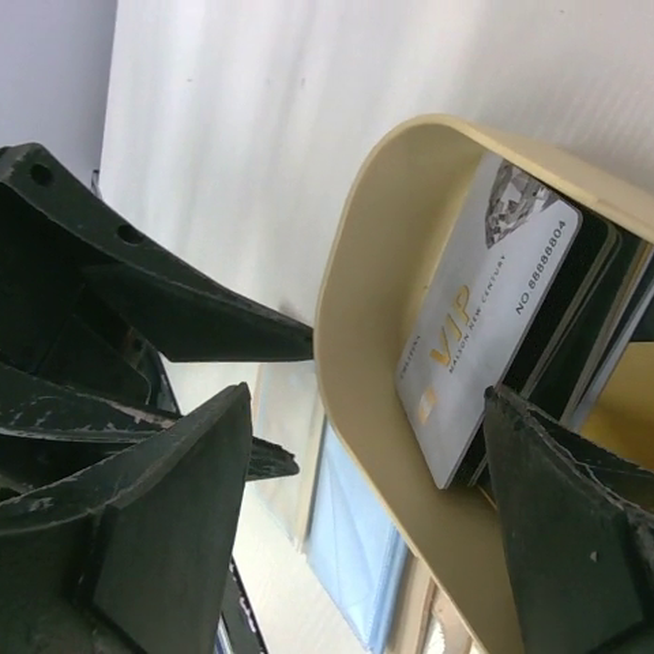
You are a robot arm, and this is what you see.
### Is the tan tray near column 409, row 190 left or right of the robot hand?
Right

### 120 mm forward along the gripper axis — would that still leave it short of the tan tray near column 409, row 190?
No

